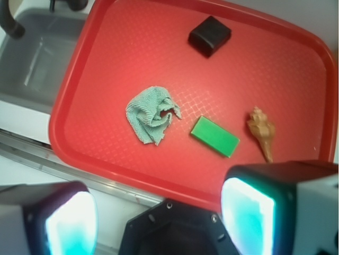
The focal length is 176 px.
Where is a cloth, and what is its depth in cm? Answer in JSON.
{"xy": [153, 114], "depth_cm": 21.9}
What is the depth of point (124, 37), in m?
0.268
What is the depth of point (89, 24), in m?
0.258
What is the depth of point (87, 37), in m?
0.258
